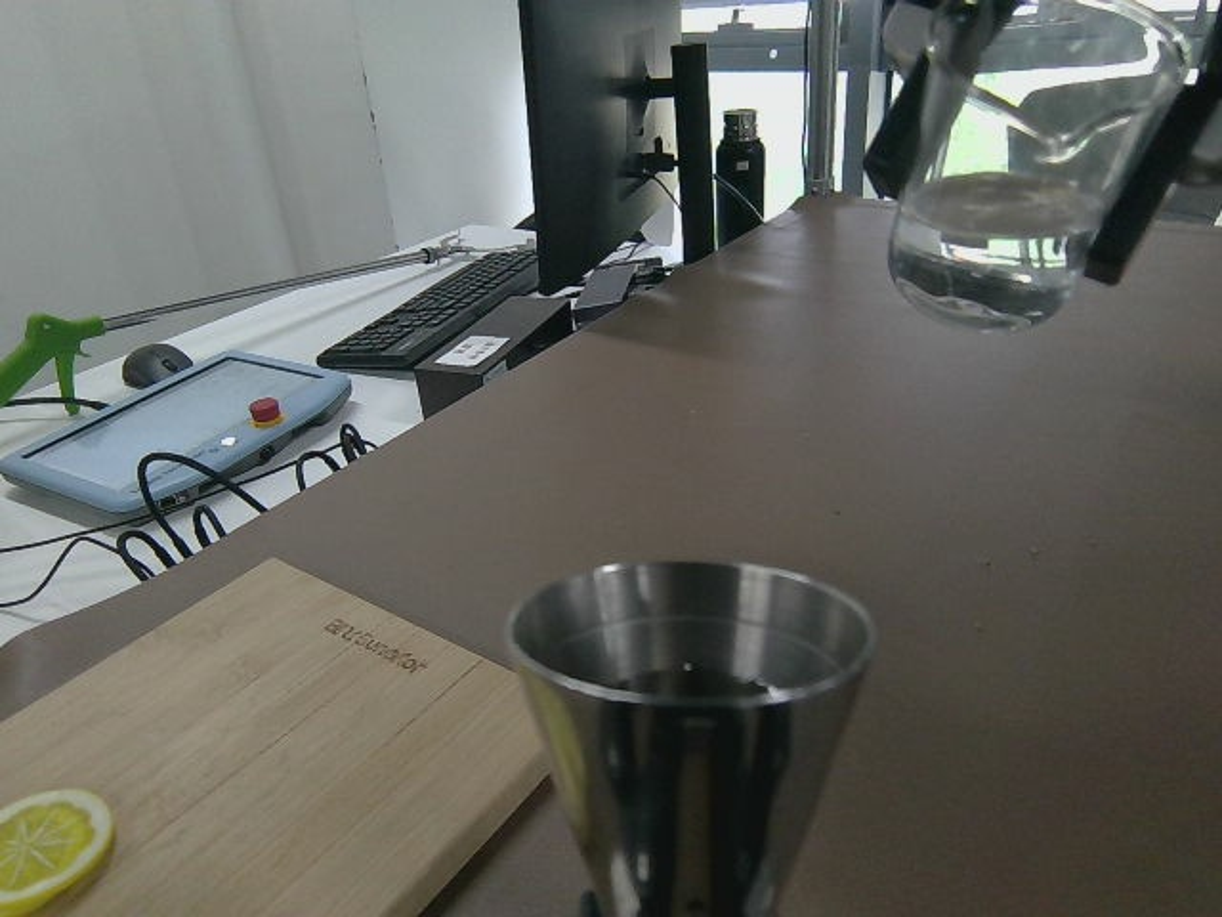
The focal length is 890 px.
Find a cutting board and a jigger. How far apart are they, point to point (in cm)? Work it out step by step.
Cutting board: at (298, 755), depth: about 39.7 cm
Jigger: at (701, 663), depth: about 13.3 cm
Offset across the image: about 18.3 cm
Depth offset = 39.7 - 13.3 = 26.4 cm
Straight-line distance = sqrt(offset across the image^2 + depth offset^2) = sqrt(18.3^2 + 26.4^2) = 32.1 cm
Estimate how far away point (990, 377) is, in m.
0.72
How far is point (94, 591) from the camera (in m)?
0.70
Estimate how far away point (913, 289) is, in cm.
19.9
